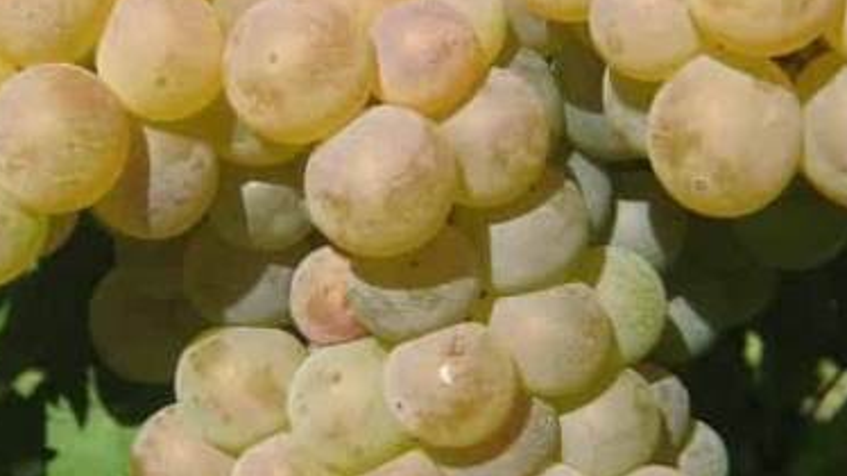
Q1. With the gripper opened to 3.2cm, will the translucent grape at <723, 134> fit between the fingers?
A1. Yes

Q2. How long would a straight line from the grape bunch at <383, 164> to the translucent grape at <723, 134> be (cm)?
A2. About 3cm

Q3. Depth to the grape bunch at <383, 164>, please. Measure in cm.
A3. About 25cm

